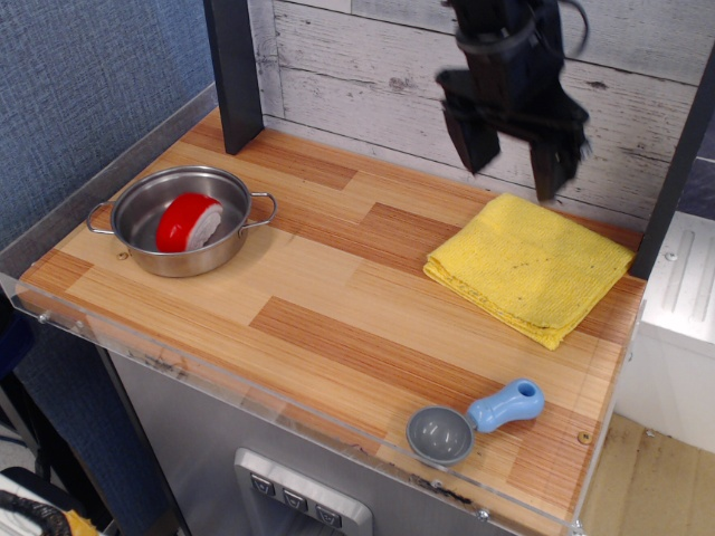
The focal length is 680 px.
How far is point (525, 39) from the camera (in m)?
0.338
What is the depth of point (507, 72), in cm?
35.1
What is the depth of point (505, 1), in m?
0.322
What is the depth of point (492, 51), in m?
0.338
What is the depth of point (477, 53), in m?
0.341
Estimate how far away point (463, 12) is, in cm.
33.6
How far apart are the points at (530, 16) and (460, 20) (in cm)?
3.6
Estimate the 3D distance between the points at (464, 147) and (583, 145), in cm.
8.3
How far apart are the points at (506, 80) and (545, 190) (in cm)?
7.4
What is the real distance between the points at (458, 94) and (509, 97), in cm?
5.3
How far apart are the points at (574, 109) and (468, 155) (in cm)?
8.7
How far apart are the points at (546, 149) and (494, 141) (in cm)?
7.7
